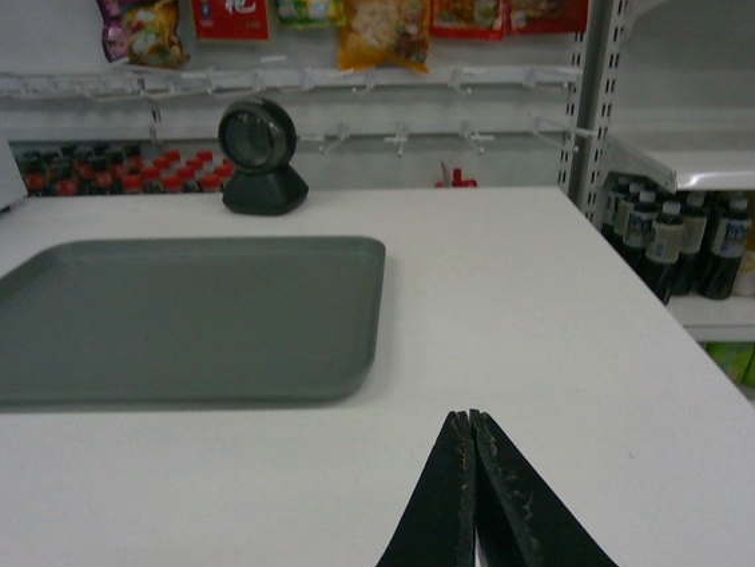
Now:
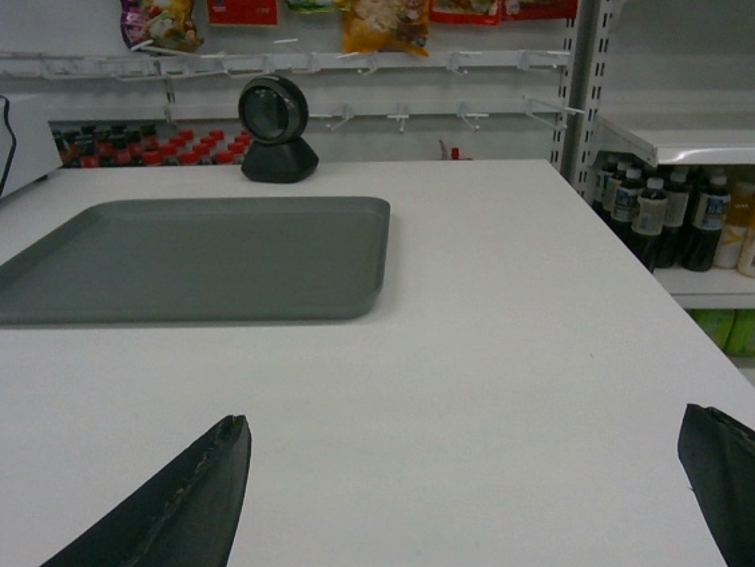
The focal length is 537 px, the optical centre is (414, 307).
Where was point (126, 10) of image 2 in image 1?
[107, 24]
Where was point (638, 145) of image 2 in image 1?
[653, 167]
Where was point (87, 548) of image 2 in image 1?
on the gripper
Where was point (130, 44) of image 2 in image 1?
[112, 61]
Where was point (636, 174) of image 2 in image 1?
[650, 197]
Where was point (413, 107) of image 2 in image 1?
[413, 126]
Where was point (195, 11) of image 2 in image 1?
[181, 26]
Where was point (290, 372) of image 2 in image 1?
[258, 481]
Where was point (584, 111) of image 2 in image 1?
[594, 131]
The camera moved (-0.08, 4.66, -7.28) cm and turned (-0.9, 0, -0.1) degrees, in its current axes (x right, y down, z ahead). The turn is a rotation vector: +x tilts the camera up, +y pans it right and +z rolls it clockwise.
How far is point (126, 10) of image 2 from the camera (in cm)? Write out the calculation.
Same point in image 1: (107, 24)
Lens distortion: small
Corrected for the turn = (107, 24) rotated by (0.9, 0, 0.1) degrees = (105, 13)
Disparity in x = 105 - 126 = -21 px
Pixels from centre = 105 - 414 = -309 px
Depth = (focal length × move right - pixels from centre × move ahead) / disparity = (537 × (-0.08) - (-309) × (-7.28)) / (-21) = (-42.96 - 2249.52) / (-21) = -2292.48 / (-21) = 109.2 cm
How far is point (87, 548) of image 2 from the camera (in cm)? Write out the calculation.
Same point in image 1: it moves with the camera, so can't triangulate
Estimated depth ≈ 6.6 cm
